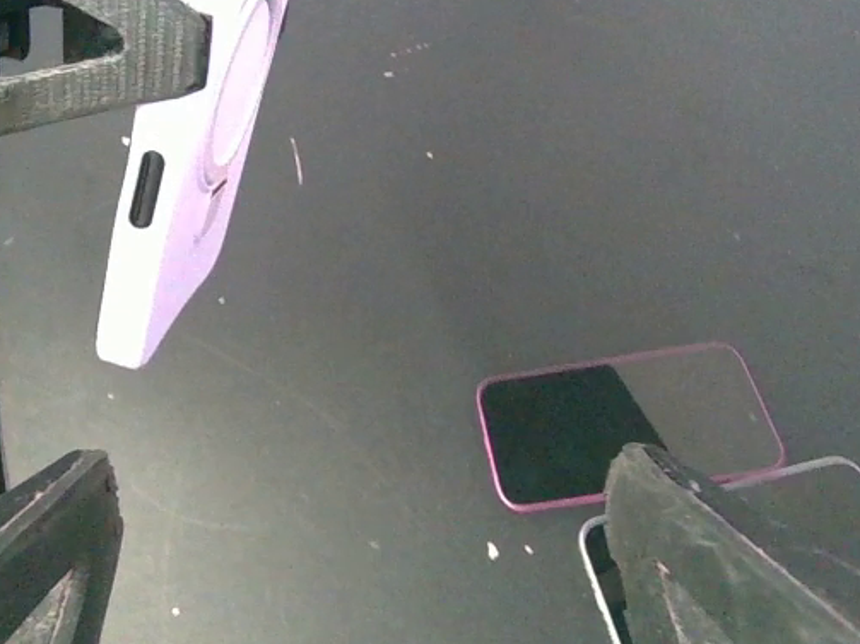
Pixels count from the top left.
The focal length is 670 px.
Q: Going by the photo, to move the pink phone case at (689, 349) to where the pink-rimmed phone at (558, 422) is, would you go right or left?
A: left
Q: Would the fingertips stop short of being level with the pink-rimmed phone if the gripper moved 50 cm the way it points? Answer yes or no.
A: no
